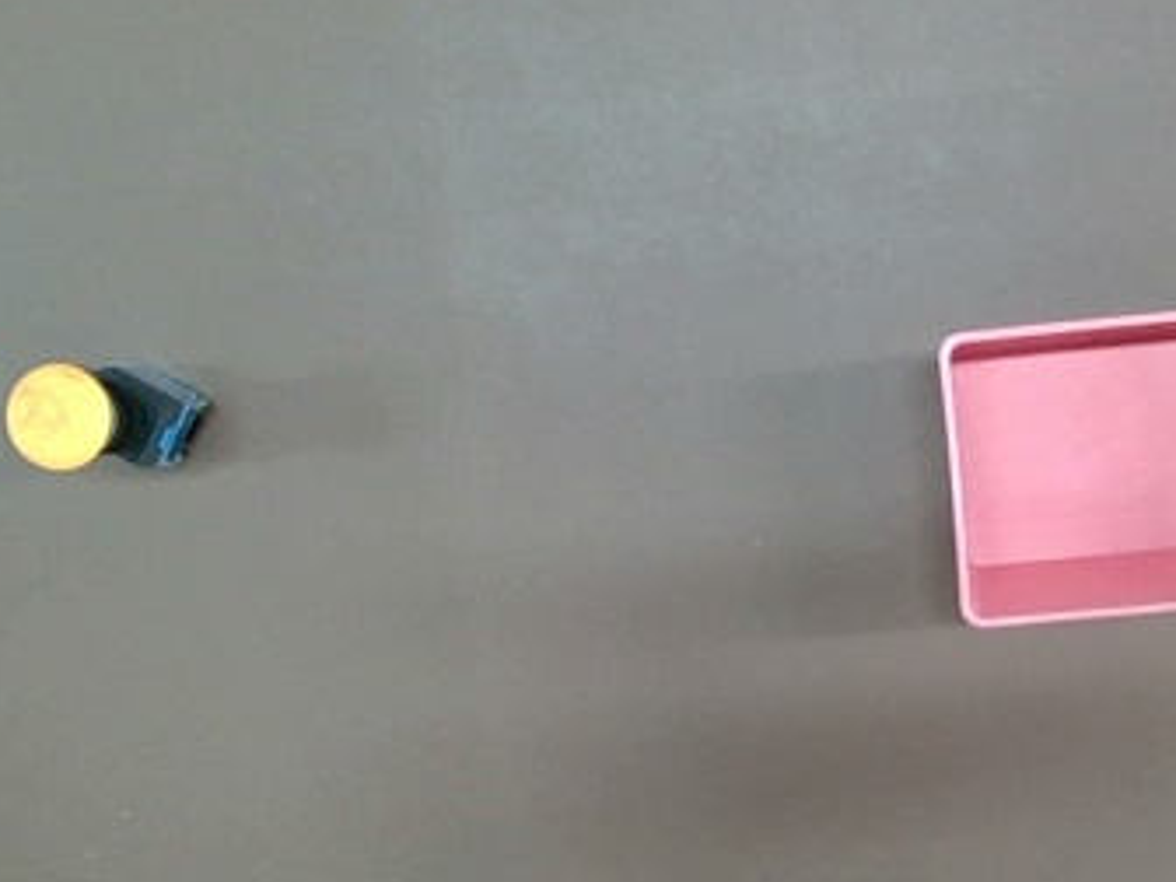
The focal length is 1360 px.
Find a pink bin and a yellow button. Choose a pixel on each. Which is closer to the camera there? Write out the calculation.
Pink bin: at (1146, 463), depth ≈ 56.1 cm
Yellow button: at (57, 411), depth ≈ 49.0 cm
Compare the depths: 49.0 < 56.1
Closer: yellow button
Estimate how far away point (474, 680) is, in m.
0.58
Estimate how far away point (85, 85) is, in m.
0.55
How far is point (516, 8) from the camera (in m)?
0.54
